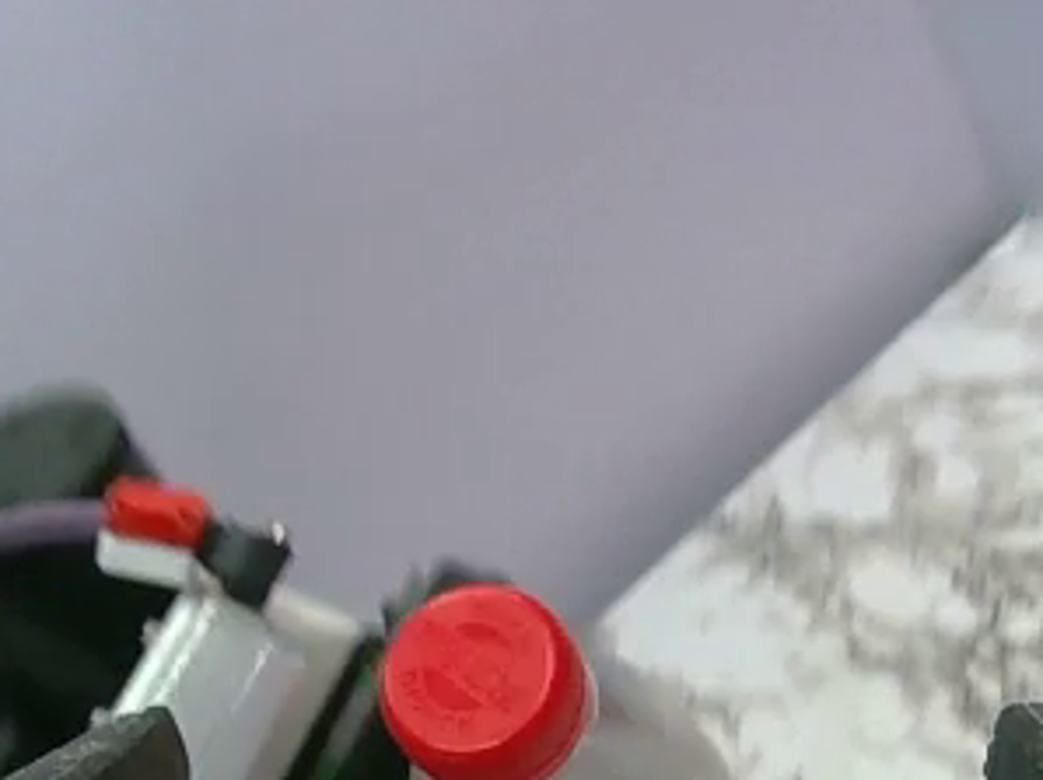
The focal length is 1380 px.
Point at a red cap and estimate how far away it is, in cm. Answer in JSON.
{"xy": [488, 683], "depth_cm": 21.1}
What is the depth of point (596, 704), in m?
0.23
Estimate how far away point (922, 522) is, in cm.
85.6
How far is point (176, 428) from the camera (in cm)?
82.3
